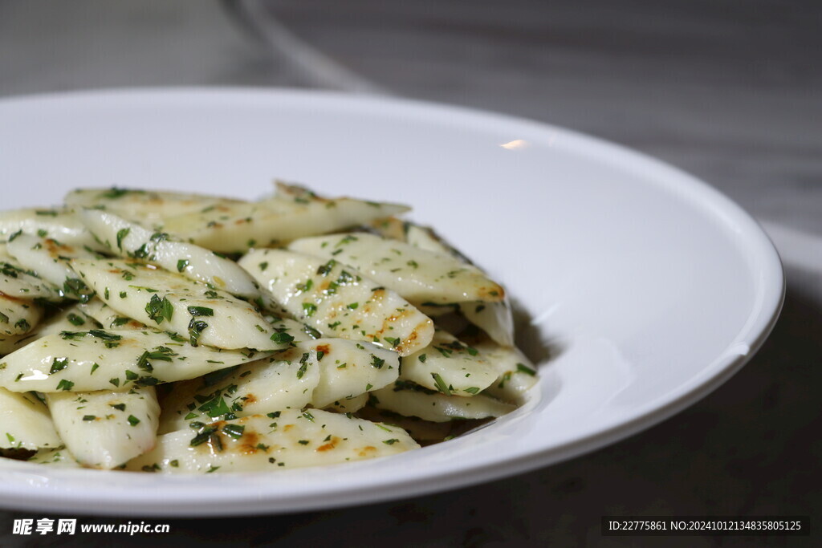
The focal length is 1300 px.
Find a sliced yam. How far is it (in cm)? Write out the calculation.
Position in the image: (274, 444)
Opposite edges: (128, 464), (407, 434)
Size in pixels = sqrt((407 - 128)^2 + (464 - 434)^2) = 281 px
Physical size ≈ 6.5 cm
Depth = focal length * physical size / size in pixels = 1300 * 6.5 / 281 = 30.1 cm
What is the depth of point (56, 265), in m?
0.36
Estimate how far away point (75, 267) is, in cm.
35.0
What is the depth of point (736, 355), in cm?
30.8
